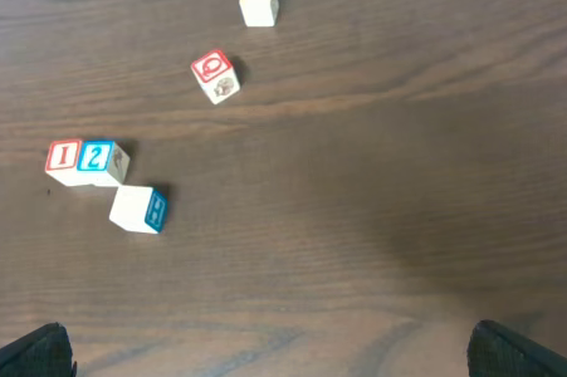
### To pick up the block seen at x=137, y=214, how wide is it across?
approx. 4 centimeters

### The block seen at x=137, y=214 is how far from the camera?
approx. 32 centimeters

